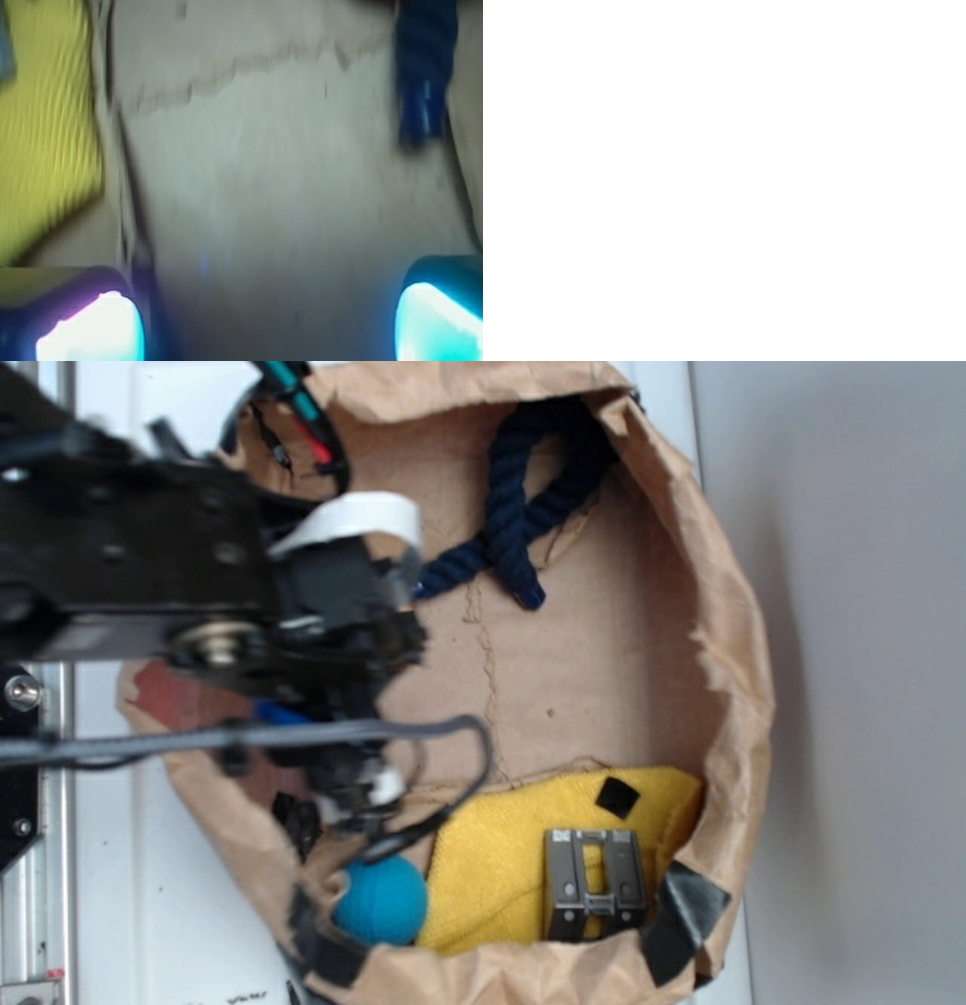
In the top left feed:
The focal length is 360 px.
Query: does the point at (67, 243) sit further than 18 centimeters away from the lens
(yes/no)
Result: no
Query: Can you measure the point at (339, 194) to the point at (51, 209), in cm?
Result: 10.0 centimeters
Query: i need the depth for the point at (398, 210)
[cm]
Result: 12.6 centimeters
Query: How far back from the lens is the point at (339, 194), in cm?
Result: 12.8 centimeters
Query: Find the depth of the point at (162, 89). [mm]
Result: 136 millimeters
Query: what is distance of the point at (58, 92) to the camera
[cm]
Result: 12.3 centimeters
